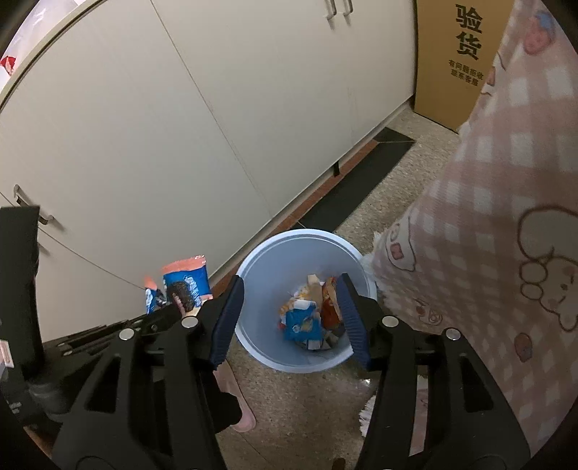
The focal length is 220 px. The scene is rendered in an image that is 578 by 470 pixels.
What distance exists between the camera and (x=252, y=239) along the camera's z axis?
65.2 cm

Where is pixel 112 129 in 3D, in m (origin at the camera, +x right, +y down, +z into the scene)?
(-0.269, -0.141, 0.236)

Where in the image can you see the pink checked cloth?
(506,216)

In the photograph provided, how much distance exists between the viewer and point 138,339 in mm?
62

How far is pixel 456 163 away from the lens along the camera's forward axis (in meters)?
0.096

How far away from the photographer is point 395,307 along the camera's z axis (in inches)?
12.16

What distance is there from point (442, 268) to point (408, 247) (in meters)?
0.037

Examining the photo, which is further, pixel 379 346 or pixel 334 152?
pixel 334 152

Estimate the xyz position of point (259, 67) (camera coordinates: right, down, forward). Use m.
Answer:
(-0.057, -0.295, 0.345)

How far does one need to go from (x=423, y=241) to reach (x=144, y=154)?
39.6 centimetres

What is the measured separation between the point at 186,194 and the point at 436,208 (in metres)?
0.420

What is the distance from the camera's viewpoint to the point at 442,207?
111mm

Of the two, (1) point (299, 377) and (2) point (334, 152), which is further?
(2) point (334, 152)

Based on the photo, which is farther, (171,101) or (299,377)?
(299,377)

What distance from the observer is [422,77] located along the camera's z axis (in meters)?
0.691

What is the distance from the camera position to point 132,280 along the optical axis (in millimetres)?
409

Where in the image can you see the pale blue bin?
(260, 347)

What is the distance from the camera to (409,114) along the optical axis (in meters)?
0.867

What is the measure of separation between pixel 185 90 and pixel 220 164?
0.172 metres
